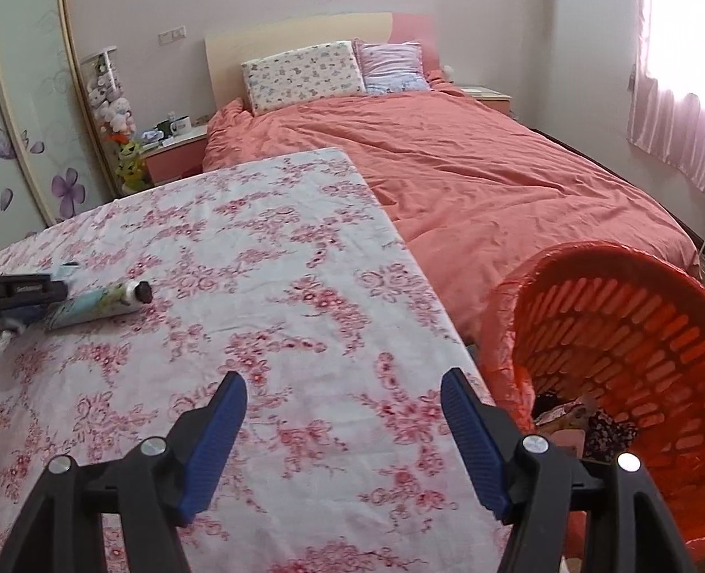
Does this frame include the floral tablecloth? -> Yes
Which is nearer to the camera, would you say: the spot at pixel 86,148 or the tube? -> The tube
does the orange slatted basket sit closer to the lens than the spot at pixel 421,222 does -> Yes
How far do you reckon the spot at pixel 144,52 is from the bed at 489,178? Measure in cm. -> 214.4cm
